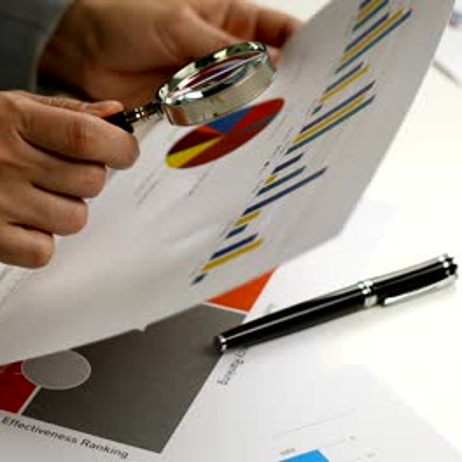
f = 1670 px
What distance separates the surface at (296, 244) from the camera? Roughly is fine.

It's about 719 millimetres away.

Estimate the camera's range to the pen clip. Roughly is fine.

Close to 842 millimetres.

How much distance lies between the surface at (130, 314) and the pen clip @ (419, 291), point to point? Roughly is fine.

Straight line: 170 millimetres.

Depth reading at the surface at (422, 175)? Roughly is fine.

Looks like 944 millimetres.

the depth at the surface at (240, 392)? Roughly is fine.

The surface at (240, 392) sits about 795 millimetres away.

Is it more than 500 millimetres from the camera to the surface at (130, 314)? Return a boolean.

True

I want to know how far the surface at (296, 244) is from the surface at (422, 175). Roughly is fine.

Best guess: 251 millimetres.

